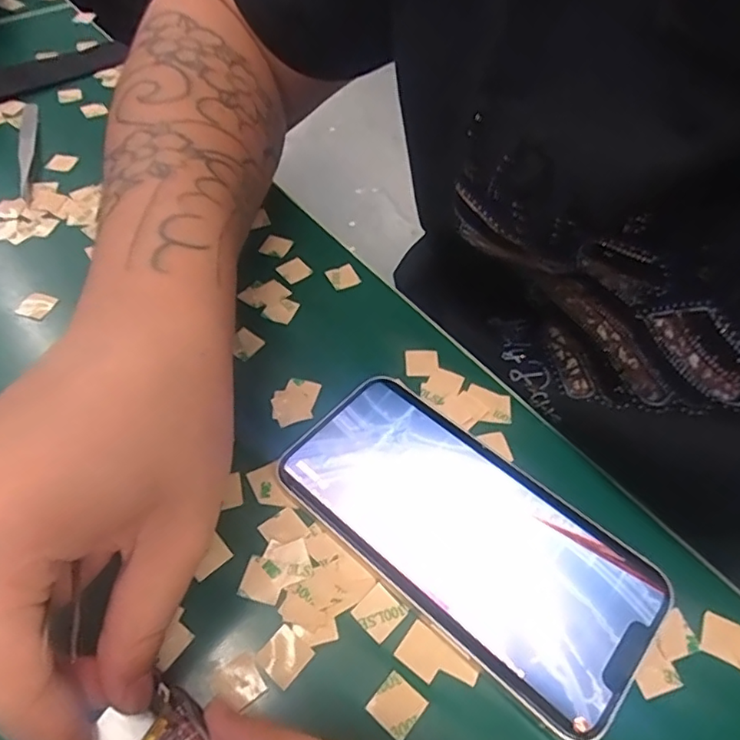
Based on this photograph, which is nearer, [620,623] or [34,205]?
[620,623]

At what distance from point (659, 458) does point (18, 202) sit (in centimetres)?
36.3

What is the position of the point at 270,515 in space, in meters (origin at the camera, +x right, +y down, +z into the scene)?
(-0.039, 0.058, 0.226)

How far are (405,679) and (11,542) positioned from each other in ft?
0.428

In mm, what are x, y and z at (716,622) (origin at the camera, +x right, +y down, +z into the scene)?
(126, 92, 208)

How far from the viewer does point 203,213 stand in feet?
0.710

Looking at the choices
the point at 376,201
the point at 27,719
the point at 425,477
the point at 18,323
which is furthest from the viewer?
the point at 376,201

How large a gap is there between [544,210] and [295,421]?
0.437ft

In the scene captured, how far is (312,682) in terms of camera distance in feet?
0.630

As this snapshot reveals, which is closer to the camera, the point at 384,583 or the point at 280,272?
the point at 384,583

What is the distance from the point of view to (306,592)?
0.208 m

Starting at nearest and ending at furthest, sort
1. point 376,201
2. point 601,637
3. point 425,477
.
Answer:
1. point 601,637
2. point 425,477
3. point 376,201

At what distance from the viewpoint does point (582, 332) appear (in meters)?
0.264

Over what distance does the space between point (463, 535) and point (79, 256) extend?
0.822 ft

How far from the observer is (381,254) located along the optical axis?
1.498 metres

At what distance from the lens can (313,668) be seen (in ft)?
0.638

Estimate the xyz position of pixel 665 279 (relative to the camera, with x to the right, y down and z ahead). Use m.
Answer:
(0.110, -0.034, 0.212)

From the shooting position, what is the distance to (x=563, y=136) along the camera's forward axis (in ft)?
0.640

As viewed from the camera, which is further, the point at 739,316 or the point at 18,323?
the point at 18,323

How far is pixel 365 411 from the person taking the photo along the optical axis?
249 millimetres

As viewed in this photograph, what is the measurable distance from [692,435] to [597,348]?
2.15 inches

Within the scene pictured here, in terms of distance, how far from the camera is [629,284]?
0.742 ft

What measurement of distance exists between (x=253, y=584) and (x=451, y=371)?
0.425 feet
